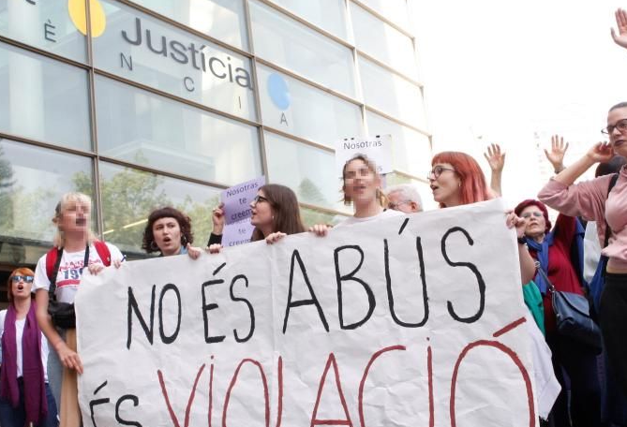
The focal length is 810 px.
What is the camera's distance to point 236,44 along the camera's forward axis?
1239 cm

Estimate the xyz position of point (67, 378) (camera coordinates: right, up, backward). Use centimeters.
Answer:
(-122, -82, -398)

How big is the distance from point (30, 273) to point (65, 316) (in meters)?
1.22

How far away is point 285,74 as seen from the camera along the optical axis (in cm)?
1322

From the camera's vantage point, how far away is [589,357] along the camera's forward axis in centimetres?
450

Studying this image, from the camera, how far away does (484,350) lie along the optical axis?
3019 mm

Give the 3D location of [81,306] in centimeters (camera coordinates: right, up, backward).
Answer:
(-116, -47, -400)

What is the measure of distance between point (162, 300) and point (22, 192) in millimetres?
5383

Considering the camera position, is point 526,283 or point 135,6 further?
point 135,6

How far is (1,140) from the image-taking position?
8.51m

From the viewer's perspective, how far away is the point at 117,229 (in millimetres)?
9713

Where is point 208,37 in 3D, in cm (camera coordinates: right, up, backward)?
(-156, 261, -1186)

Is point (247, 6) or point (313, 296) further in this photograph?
point (247, 6)

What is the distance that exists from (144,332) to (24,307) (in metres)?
1.53

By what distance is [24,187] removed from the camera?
8.65 metres

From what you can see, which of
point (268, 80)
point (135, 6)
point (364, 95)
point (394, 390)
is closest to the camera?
point (394, 390)

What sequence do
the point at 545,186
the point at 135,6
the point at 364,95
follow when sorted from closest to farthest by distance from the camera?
the point at 545,186, the point at 135,6, the point at 364,95

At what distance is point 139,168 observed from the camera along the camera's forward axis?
33.1ft

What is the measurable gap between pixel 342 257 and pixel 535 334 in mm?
858

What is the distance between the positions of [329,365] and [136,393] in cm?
102

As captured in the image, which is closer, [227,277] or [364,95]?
[227,277]

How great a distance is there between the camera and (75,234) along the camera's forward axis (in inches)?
161

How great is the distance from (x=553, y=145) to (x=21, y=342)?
10.6ft
